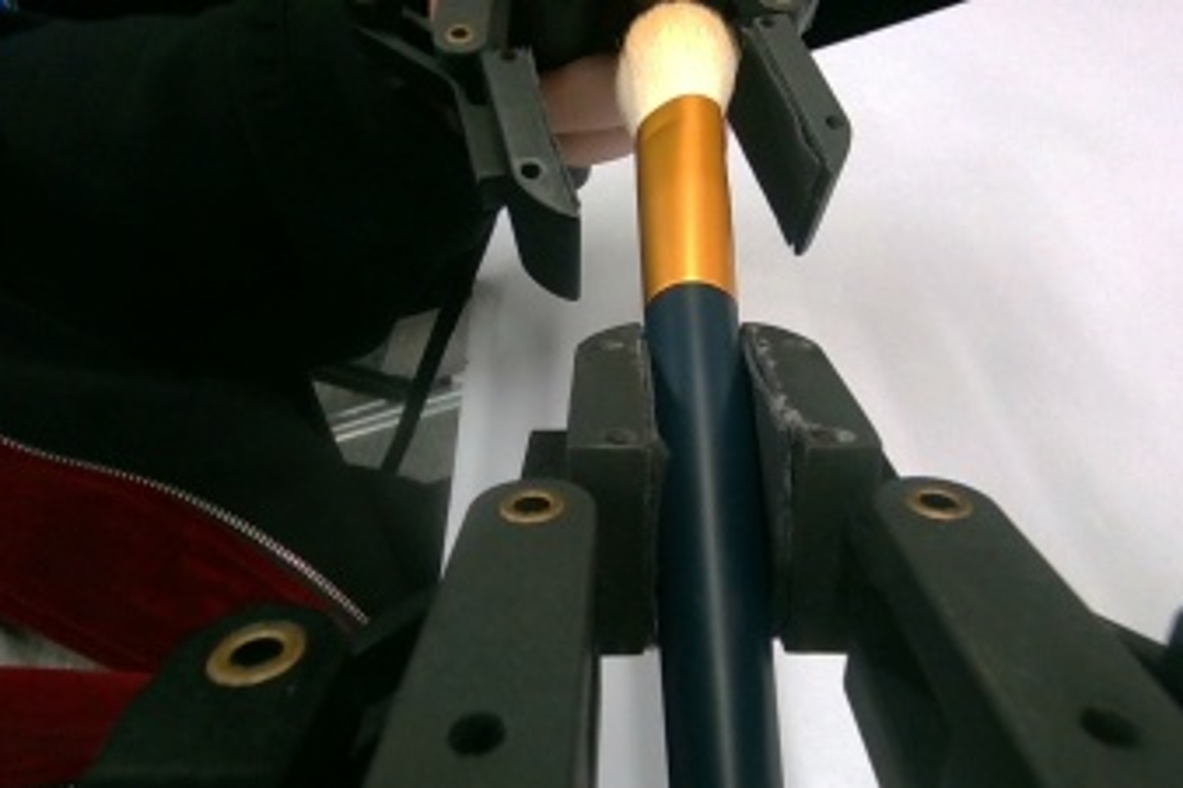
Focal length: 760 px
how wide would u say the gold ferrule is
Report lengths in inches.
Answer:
0.5
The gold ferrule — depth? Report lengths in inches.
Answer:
4.4
